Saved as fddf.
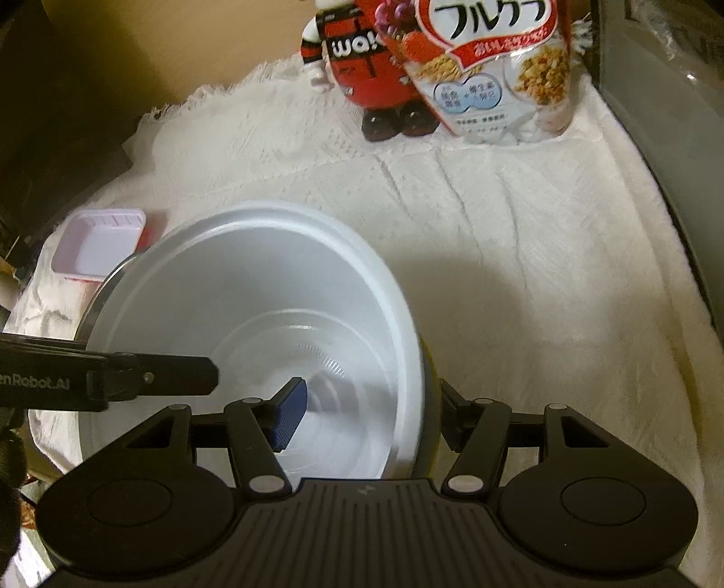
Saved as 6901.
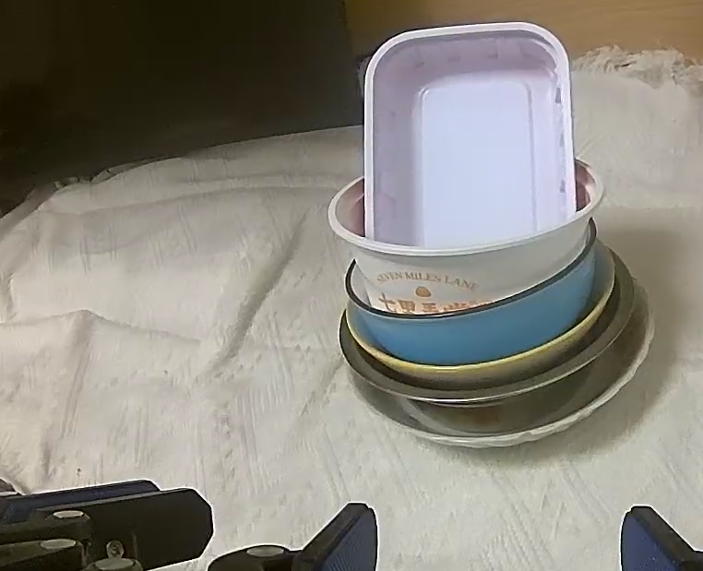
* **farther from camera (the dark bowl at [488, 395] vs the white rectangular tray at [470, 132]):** the white rectangular tray
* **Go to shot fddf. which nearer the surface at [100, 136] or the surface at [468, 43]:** the surface at [468, 43]
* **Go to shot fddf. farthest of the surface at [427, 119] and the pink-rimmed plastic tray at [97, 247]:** the pink-rimmed plastic tray at [97, 247]
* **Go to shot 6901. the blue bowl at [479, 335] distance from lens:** 32.8 cm
